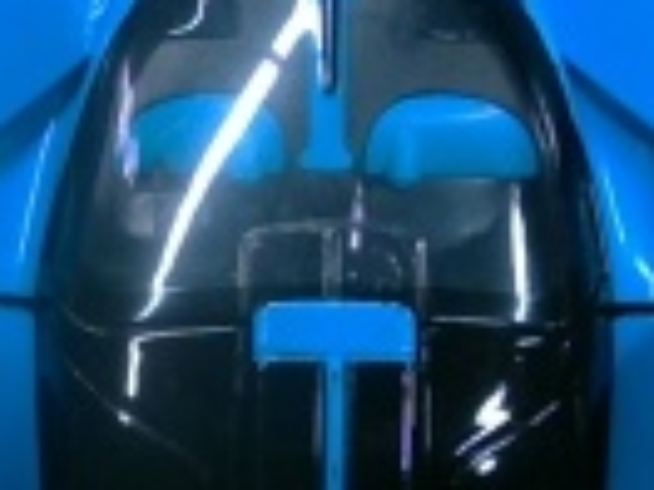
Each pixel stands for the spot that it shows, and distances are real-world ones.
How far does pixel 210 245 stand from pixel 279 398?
12 millimetres

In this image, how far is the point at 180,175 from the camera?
74mm

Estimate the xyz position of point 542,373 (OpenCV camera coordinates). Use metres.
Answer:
(0.014, 0.009, 0.075)

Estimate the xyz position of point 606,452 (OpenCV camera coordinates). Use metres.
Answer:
(0.020, 0.015, 0.080)

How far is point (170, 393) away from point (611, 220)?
0.034 metres

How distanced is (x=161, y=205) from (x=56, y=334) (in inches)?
0.47

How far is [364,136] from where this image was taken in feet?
0.249

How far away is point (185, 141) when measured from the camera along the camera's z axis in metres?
0.075

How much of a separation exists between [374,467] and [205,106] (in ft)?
0.090

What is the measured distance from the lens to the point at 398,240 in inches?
2.89

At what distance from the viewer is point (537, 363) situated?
75 mm

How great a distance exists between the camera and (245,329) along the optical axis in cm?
7.0

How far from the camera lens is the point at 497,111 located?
78 mm

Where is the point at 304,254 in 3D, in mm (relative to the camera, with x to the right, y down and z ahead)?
(-2, 1, 72)

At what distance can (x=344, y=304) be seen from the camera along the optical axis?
2.79 inches

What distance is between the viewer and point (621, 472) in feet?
0.264
